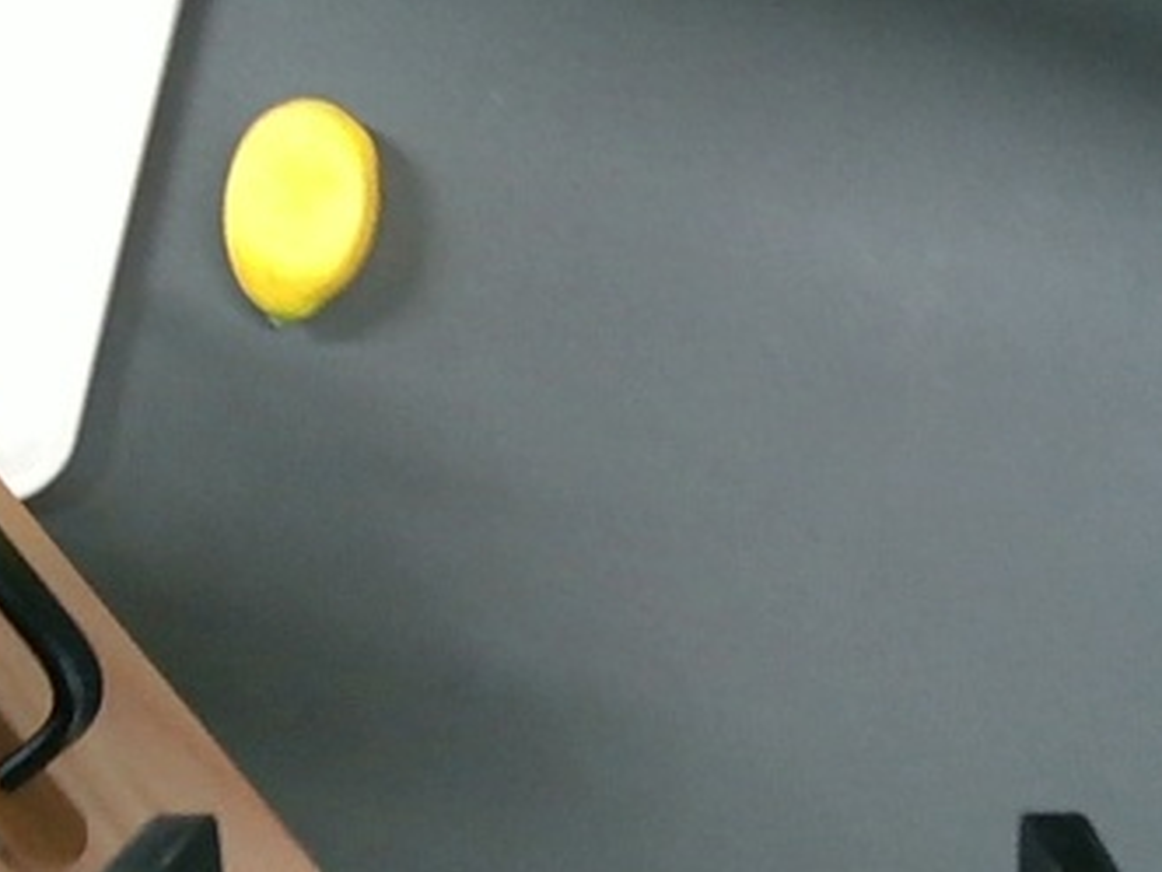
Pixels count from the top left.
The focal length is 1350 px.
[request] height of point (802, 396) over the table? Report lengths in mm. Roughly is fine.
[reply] 0
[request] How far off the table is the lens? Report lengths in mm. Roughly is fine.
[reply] 562
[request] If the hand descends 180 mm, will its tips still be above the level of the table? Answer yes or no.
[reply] yes
